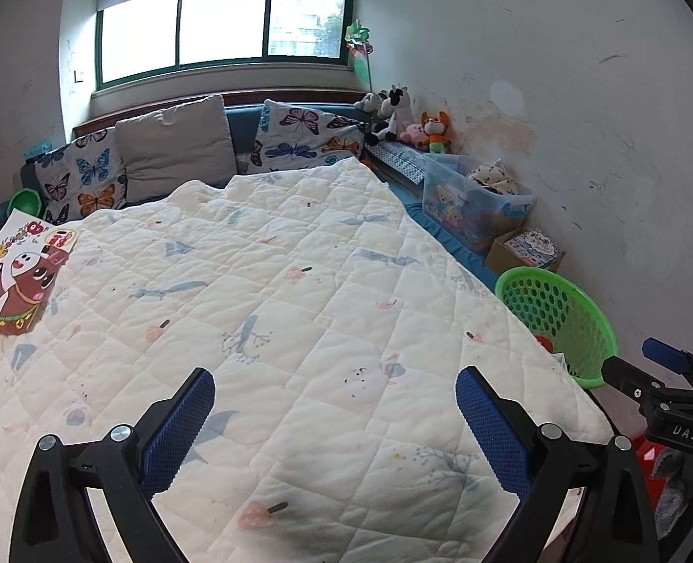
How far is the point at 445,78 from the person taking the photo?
1.24 metres

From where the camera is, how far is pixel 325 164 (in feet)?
4.75

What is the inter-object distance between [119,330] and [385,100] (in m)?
1.71

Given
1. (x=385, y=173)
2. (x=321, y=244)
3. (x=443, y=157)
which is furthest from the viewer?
(x=385, y=173)

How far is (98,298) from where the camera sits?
11.35 inches

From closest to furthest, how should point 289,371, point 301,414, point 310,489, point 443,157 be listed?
point 310,489 < point 301,414 < point 289,371 < point 443,157

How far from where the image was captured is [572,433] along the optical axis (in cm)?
21.1

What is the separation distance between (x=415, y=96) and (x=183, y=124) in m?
1.28

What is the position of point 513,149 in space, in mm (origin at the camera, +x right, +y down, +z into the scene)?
(708, -554, 1034)

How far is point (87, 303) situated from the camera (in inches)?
11.02

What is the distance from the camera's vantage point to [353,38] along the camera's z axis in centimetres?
140.7

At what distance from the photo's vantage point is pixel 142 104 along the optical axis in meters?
1.52

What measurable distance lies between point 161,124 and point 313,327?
57.24 inches

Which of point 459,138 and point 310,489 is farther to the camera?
point 459,138

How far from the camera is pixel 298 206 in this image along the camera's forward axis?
1.638 feet

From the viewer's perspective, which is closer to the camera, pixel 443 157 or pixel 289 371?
pixel 289 371

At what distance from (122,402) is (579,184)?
4.207 feet

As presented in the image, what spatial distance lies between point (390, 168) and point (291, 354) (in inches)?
56.26

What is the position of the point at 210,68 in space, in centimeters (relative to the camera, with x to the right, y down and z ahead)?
(-96.7, -156.1, 161.8)

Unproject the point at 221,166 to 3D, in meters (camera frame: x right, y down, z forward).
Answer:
(-0.629, -0.585, 1.353)

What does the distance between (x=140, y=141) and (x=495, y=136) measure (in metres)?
1.68

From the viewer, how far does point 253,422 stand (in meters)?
0.21
